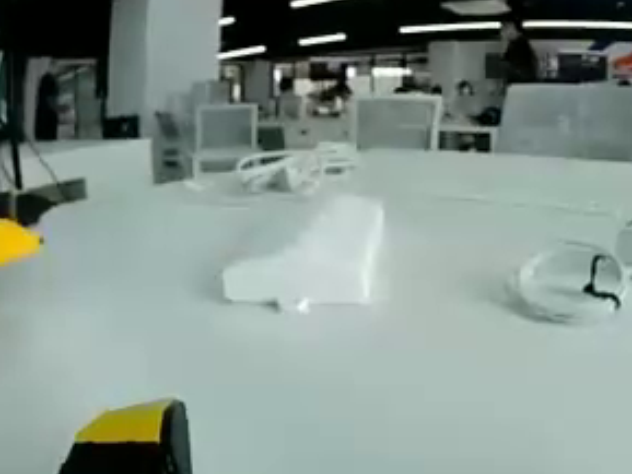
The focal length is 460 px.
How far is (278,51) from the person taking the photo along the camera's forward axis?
16.406 feet

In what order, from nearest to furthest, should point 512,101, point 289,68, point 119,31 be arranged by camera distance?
point 512,101
point 119,31
point 289,68

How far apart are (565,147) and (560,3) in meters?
3.512

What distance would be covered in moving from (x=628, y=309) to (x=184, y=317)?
0.286 metres

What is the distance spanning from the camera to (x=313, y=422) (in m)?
0.186

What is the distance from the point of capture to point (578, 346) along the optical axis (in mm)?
211

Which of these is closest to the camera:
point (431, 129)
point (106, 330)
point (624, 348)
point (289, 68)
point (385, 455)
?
point (385, 455)

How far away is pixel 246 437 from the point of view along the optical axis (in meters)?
0.179

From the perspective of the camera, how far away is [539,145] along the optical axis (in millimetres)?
1221

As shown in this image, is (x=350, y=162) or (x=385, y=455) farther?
(x=350, y=162)

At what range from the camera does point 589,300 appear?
0.241 meters

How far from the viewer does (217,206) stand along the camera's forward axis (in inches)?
24.26

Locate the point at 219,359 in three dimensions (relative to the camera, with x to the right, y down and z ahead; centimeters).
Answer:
(-5.4, 6.5, 24.2)

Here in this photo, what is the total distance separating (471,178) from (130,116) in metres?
4.046

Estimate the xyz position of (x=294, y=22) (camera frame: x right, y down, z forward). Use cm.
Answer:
(-36.2, -237.9, 486.8)

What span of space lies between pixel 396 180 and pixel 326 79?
435.3 centimetres

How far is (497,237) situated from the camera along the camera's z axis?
407 millimetres

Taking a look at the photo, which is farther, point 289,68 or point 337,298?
point 289,68

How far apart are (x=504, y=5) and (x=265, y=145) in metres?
2.598

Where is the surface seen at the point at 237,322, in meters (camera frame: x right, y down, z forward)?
(-0.051, 0.052, 0.285)

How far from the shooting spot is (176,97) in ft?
13.301

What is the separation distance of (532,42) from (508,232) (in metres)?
4.392
